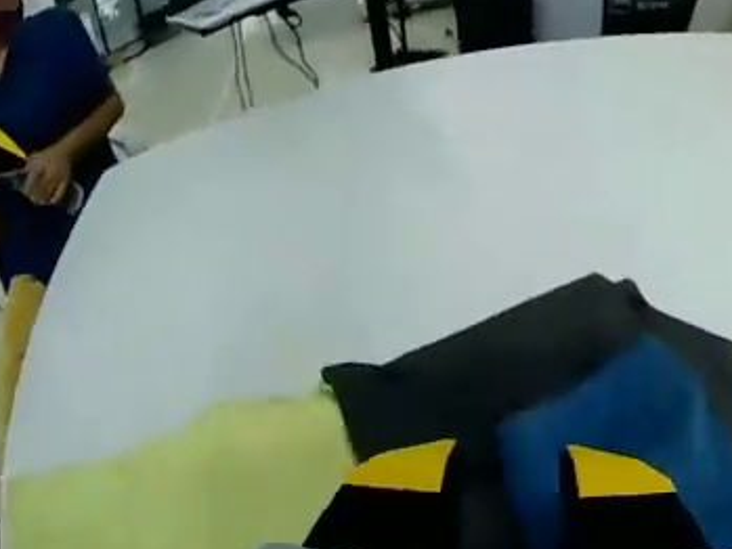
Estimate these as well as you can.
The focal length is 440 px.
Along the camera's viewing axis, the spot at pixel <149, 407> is 8.9 inches out.
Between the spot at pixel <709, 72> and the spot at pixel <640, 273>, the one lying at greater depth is the spot at pixel <709, 72>.
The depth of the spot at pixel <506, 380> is 6.9 inches.
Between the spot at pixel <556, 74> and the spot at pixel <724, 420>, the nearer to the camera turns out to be the spot at pixel <724, 420>.
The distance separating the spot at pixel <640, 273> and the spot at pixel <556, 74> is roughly 12.0 inches.
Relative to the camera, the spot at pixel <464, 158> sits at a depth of 12.7 inches.
